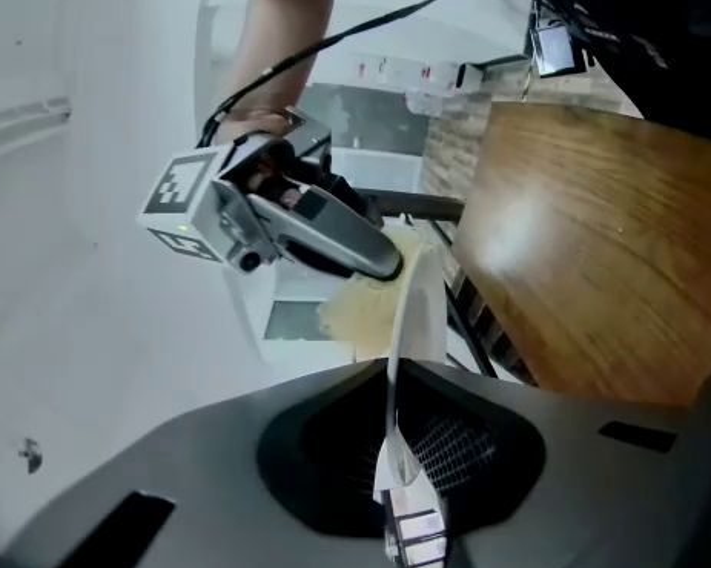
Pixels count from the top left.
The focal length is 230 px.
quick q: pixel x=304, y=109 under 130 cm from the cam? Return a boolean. False
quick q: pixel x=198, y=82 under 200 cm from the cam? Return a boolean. True
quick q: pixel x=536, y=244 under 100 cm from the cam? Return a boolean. True
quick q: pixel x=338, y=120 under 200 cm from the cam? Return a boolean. False
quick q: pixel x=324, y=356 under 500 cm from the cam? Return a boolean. True
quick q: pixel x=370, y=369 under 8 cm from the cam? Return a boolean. False
